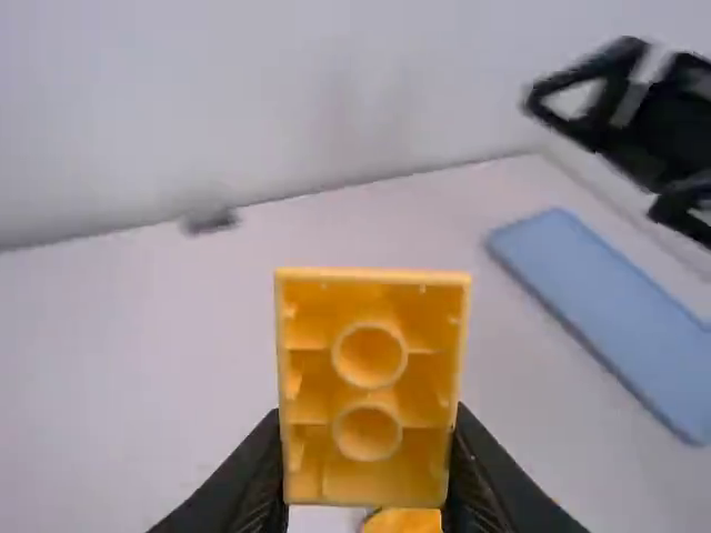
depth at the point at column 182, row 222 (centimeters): 49.6
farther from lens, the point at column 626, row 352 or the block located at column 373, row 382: point at column 626, row 352
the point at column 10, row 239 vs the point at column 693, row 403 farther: point at column 693, row 403
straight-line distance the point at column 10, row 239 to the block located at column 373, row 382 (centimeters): 47.9
